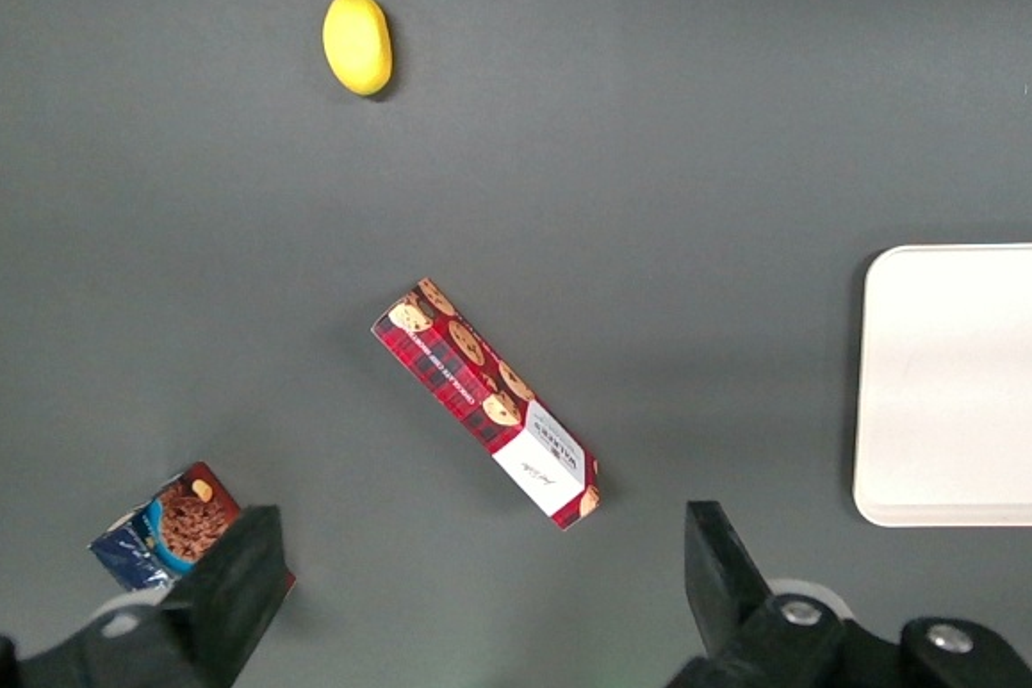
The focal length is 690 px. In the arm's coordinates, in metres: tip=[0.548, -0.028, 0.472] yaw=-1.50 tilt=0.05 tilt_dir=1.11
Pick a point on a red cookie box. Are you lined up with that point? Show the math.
Red cookie box: at (487, 398)
Where the gripper would land: (535, 268)
Gap right in the image ≈ -0.037 m
Gap up in the image ≈ -0.091 m
Image right, in the arm's axes = (cos(yaw), sin(yaw)) = (cos(-1.50), sin(-1.50)) = (0.071, -0.997)
Image up, in the arm's axes = (-sin(yaw), cos(yaw)) = (0.997, 0.071)
Move = gap right * image right + gap up * image up = -0.037 * (0.071, -0.997) + (-0.091) * (0.997, 0.071) = (-0.093, 0.030) m
Goal = tip + move = (0.548, -0.028) + (-0.093, 0.030) = (0.455, 0.002) m
Length of the move = sqrt((-0.093)^2 + 0.030^2) = 0.098 m
Lined up (within 0.02 m)? 0.098 >= 0.02, so no
